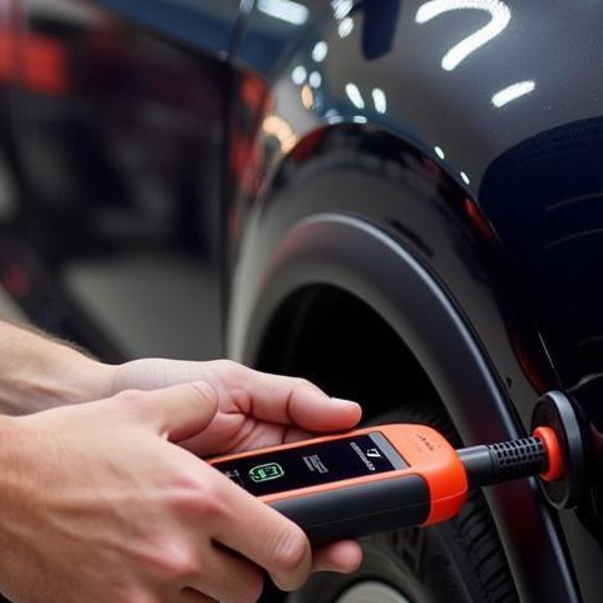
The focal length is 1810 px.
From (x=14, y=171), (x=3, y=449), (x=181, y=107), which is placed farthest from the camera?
(x=14, y=171)

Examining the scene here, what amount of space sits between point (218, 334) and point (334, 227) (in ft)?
1.36

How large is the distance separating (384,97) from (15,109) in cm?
112

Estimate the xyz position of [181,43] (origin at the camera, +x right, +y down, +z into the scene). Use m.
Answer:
(-0.12, -0.27, 1.86)

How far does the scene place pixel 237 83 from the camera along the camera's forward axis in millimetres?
1721

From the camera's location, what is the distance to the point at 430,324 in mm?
1289

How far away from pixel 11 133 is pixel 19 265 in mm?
188

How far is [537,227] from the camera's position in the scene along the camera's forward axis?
3.87 ft

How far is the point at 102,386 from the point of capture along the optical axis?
1250 millimetres

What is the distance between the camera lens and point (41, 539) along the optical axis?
0.97 meters

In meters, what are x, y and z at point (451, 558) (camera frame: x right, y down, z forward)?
(0.10, 0.18, 1.28)

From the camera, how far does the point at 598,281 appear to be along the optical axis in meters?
1.12

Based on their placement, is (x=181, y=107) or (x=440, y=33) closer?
(x=440, y=33)

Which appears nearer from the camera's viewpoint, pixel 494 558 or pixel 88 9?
pixel 494 558

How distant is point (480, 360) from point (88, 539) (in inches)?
14.5

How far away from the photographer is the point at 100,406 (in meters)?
1.01

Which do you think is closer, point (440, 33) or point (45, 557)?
point (45, 557)

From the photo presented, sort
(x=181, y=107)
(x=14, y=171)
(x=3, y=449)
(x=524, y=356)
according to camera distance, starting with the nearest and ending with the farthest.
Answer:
(x=3, y=449), (x=524, y=356), (x=181, y=107), (x=14, y=171)

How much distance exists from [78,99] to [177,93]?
337 millimetres

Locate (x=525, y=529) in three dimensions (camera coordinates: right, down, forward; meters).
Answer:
(0.14, 0.15, 1.17)

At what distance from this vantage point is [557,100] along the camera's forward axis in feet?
3.94

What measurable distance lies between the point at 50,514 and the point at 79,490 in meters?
0.02

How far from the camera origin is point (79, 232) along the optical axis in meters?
2.25
